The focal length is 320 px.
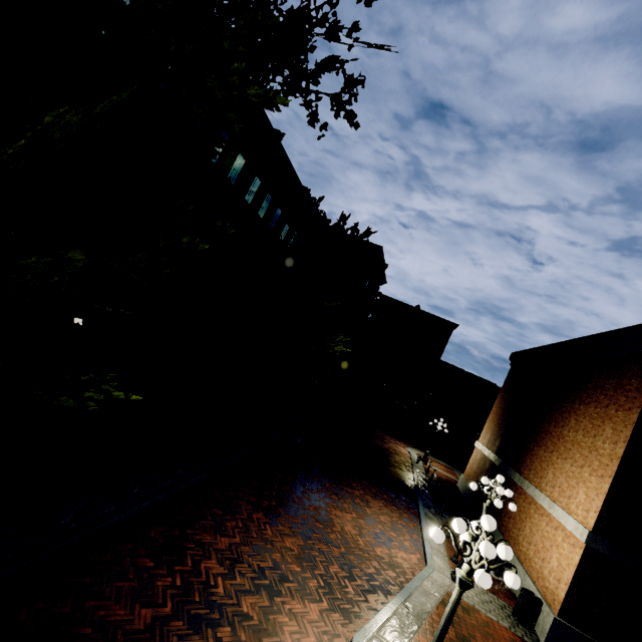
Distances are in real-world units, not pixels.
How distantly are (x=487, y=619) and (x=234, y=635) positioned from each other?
7.93 metres

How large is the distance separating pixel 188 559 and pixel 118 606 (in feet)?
5.28

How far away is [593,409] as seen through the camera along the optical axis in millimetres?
11992

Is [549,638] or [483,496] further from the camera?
[483,496]

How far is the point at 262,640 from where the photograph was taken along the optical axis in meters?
5.80

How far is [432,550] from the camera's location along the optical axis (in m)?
11.8

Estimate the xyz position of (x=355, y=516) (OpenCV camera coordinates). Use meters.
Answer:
(1.29, 7.25, 11.92)

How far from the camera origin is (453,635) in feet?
26.3

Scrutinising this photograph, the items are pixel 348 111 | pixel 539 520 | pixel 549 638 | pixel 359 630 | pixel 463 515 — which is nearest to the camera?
pixel 348 111

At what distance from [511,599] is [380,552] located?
5.11 meters

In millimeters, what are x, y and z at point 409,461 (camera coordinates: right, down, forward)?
(6607, 10489, 23891)

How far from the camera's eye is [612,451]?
1013 cm

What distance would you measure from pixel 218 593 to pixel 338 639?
2.64m

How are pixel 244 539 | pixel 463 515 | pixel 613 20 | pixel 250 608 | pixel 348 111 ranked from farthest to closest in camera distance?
1. pixel 613 20
2. pixel 463 515
3. pixel 244 539
4. pixel 250 608
5. pixel 348 111

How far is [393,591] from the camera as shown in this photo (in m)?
8.78

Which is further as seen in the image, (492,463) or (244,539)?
(492,463)

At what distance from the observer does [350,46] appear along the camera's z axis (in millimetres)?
3633

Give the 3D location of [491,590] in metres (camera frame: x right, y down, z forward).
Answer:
(5.82, 9.22, 10.99)

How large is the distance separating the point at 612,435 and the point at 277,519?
11026mm

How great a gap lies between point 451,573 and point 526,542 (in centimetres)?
403

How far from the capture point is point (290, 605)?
22.3 feet

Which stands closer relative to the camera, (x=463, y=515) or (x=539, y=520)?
(x=539, y=520)

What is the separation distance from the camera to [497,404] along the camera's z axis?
22.8 meters
